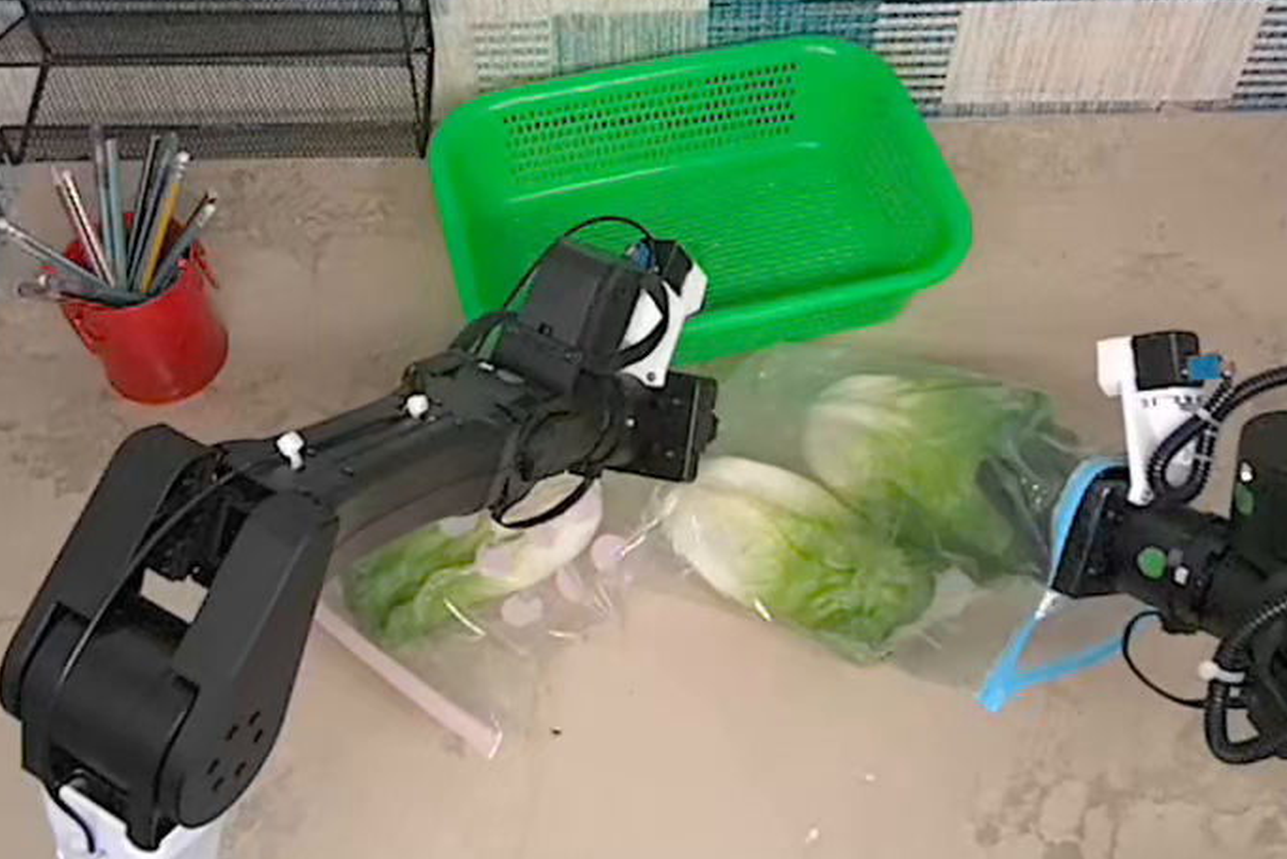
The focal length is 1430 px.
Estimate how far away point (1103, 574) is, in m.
0.765
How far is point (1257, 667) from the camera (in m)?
0.669
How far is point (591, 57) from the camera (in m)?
1.213
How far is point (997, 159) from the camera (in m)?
1.213
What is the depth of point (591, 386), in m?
0.835
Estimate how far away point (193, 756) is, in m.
0.513
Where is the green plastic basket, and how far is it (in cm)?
(789, 182), 119.0 cm
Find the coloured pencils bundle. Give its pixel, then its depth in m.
(151, 242), 1.023 m
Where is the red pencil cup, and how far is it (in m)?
(165, 346), 1.060 m
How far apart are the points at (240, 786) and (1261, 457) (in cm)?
47.6
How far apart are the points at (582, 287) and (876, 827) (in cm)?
37.8
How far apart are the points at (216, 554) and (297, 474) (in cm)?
4.4
